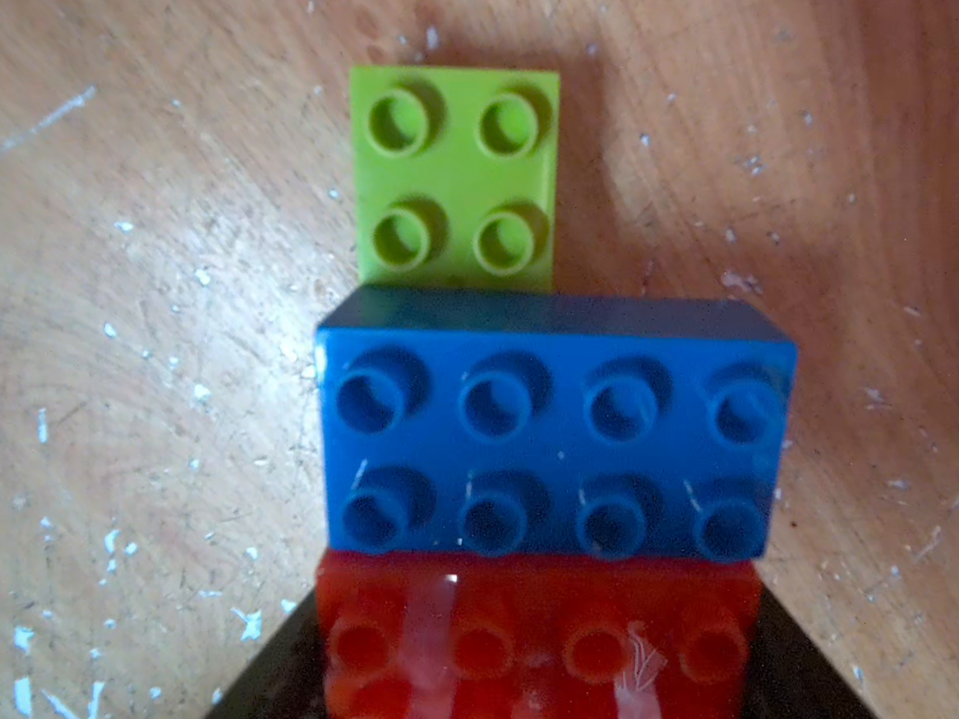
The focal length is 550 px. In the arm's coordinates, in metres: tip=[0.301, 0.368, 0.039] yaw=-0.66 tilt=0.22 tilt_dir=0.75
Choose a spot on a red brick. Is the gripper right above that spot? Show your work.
Red brick: pixel (536, 701)
Going straight down, the gripper lands at: (543, 611)
Error right in the picture ~ -0.002 m
Error up in the picture ~ 0.001 m
Picture right, in the arm's axes = (cos(yaw), sin(yaw)) = (cos(-0.66), sin(-0.66)) = (0.790, -0.613)
Picture up, in the arm's axes = (-sin(yaw), cos(yaw)) = (0.613, 0.790)
Move = error right * picture right + error up * picture up = -0.002 * (0.790, -0.613) + 0.001 * (0.613, 0.790) = (-0.001, 0.002) m
Target = tip + move = (0.301, 0.368) + (-0.001, 0.002) = (0.300, 0.370) m
Distance to move = sqrt((-0.001)**2 + 0.002**2) = 0.002 m
Lined up (within 0.02 m)? 0.002 < 0.02, so yes
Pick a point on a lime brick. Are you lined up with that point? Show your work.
Lime brick: pixel (458, 179)
Going straight down, the gripper lands at: (543, 611)
Error right in the picture ~ -0.014 m
Error up in the picture ~ 0.068 m
Picture right, in the arm's axes = (cos(yaw), sin(yaw)) = (cos(-0.66), sin(-0.66)) = (0.790, -0.613)
Picture up, in the arm's axes = (-sin(yaw), cos(yaw)) = (0.613, 0.790)
Move = error right * picture right + error up * picture up = -0.014 * (0.790, -0.613) + 0.068 * (0.613, 0.790) = (0.031, 0.062) m
Target = tip + move = (0.301, 0.368) + (0.031, 0.062) = (0.332, 0.430) m
Distance to move = sqrt(0.031**2 + 0.062**2) = 0.069 m
Lined up (within 0.02 m)? 0.069 >= 0.02, so no
